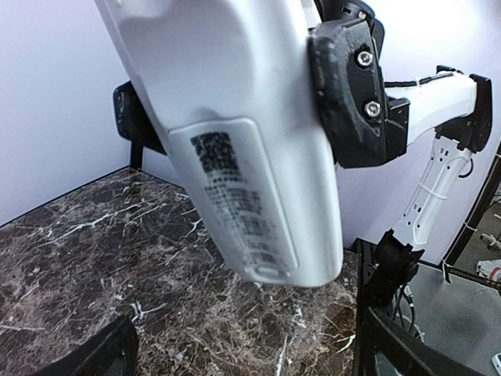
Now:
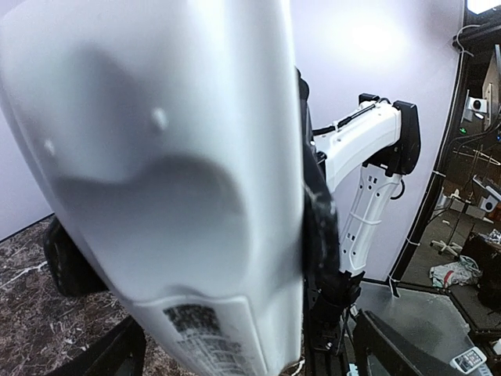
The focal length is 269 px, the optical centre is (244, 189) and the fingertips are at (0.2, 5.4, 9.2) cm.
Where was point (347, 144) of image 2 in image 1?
[428, 99]
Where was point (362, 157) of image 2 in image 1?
[439, 119]
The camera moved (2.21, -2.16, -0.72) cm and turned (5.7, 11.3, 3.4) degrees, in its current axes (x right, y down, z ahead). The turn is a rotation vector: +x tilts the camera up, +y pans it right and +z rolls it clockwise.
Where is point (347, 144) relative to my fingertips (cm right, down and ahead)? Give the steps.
Match in image 1: (428, 99)
Lens distortion: too large to triangulate
Depth by eye ≈ 28.1 cm
Right of the camera ≈ 11.5 cm
Down from the camera ≈ -4.9 cm
Offset = (right, down, depth) - fingertips = (11.5, -4.9, 28.1) - (0.2, 5.4, 9.2) = (11.3, -10.3, 18.9) cm
Between the fingers? no
